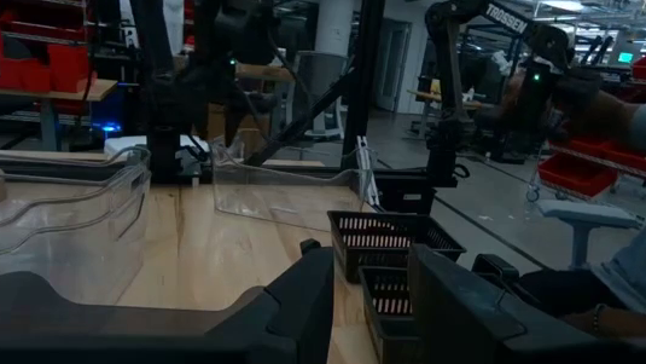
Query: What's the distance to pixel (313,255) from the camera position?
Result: Pixel (313,255) has a depth from the camera of 0.094 meters.
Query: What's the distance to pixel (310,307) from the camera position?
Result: Pixel (310,307) has a depth from the camera of 0.068 meters.
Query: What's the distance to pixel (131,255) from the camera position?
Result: Pixel (131,255) has a depth from the camera of 0.406 meters.
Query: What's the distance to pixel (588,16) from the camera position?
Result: Pixel (588,16) has a depth from the camera of 4.312 meters.
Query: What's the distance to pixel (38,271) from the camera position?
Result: Pixel (38,271) has a depth from the camera of 0.311 meters.
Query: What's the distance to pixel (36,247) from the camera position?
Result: Pixel (36,247) has a depth from the camera of 0.304 meters.
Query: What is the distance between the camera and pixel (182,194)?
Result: The distance from the camera to pixel (182,194) comes out to 0.669 meters.
